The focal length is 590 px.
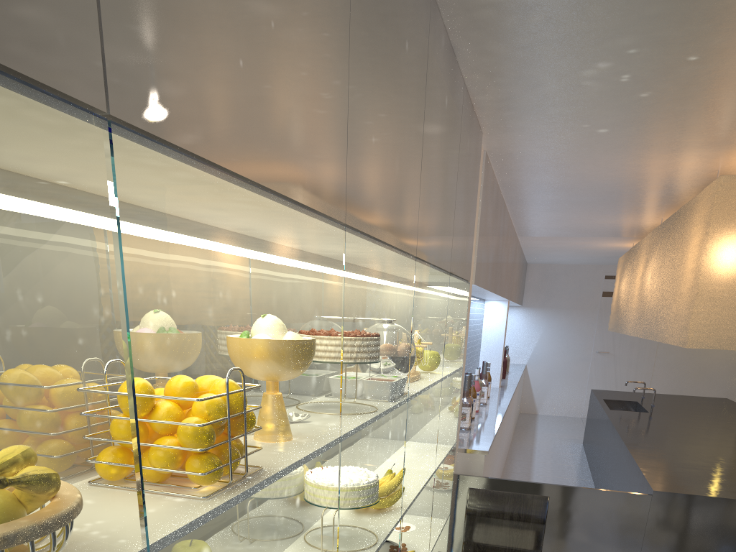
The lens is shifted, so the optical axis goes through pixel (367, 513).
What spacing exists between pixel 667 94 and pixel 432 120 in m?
0.57

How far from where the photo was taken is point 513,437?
13.8 ft

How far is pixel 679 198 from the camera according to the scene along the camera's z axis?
82.1 inches

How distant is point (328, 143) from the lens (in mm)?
518

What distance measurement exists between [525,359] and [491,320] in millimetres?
1963

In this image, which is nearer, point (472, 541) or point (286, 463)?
point (286, 463)

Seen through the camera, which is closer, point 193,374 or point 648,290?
point 193,374

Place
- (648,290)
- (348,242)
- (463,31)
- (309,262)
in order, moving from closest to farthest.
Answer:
(309,262) → (348,242) → (463,31) → (648,290)

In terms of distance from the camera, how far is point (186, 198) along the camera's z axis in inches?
13.1

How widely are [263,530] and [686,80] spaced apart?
118 centimetres

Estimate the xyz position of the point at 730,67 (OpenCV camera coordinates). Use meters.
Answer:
(0.62, -0.76, 1.01)

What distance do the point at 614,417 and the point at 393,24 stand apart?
2459mm

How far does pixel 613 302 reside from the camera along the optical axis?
3.53m

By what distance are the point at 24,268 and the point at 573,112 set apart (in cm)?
139

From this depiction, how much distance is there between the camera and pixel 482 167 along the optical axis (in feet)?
5.19

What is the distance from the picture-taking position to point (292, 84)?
44cm

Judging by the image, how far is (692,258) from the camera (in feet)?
5.46

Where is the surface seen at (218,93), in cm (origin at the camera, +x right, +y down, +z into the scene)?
(-9, -25, 35)

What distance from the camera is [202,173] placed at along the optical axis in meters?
0.34

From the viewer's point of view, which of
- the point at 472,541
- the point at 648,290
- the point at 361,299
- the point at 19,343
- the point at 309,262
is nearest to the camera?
the point at 19,343

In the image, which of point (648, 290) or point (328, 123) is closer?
point (328, 123)

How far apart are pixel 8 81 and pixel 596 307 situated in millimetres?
5267

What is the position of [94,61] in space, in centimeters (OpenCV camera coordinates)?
(-12, -20, 26)
